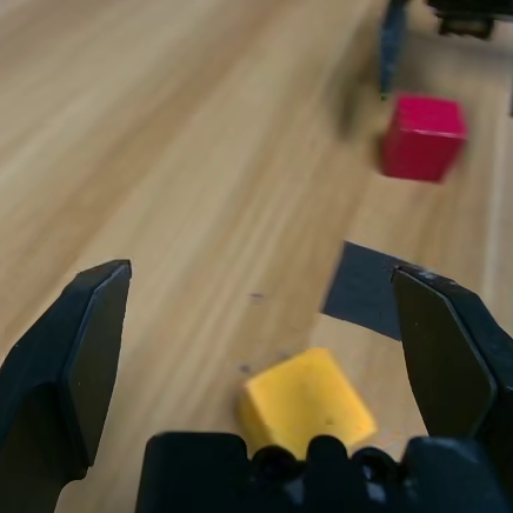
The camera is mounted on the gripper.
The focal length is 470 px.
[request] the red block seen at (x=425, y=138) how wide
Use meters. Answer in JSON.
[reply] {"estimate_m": 0.048}
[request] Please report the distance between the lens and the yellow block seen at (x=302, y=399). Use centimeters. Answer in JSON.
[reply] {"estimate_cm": 18.1}
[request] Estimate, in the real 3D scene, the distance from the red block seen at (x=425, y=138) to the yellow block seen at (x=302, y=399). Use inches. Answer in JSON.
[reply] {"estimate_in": 7.8}
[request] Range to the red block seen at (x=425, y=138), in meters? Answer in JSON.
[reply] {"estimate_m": 0.293}
